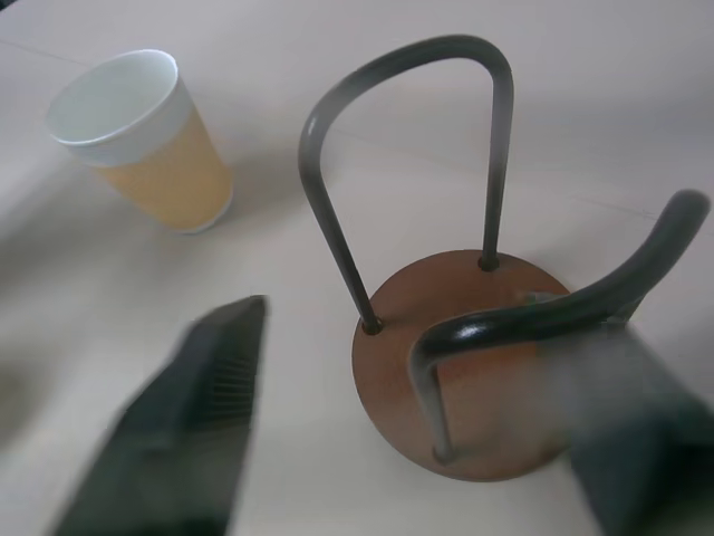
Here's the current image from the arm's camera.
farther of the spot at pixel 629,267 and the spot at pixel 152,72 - The spot at pixel 152,72.
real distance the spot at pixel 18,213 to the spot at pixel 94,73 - 5.8 inches.
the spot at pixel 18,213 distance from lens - 12.7 inches.
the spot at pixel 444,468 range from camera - 6.8 inches.
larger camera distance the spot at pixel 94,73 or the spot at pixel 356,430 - The spot at pixel 94,73.
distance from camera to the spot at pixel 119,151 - 8.6 inches.
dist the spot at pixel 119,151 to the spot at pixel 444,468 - 8.3 inches.
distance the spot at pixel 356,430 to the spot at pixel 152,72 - 8.5 inches.
